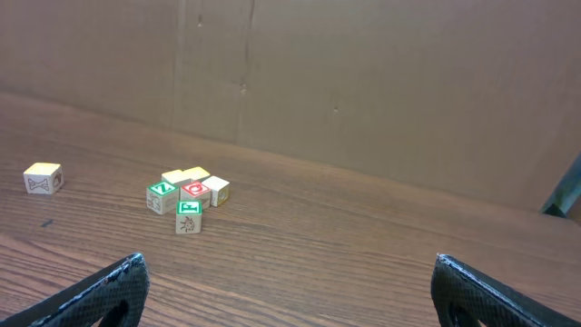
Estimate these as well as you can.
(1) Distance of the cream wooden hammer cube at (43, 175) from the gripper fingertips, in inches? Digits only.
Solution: 16.6
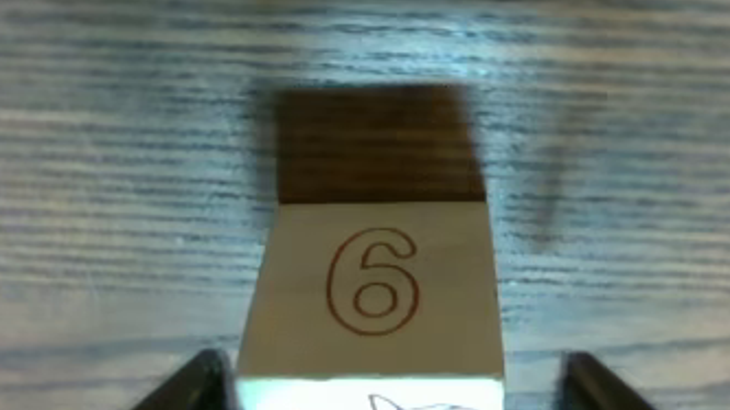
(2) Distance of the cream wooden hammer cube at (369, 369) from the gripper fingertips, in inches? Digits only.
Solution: 0.7
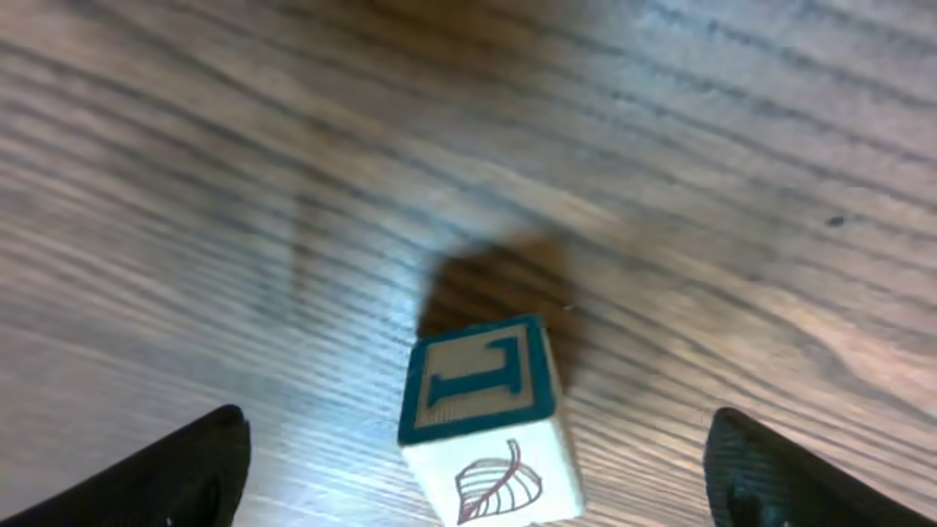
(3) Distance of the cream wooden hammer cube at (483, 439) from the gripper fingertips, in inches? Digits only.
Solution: 0.5
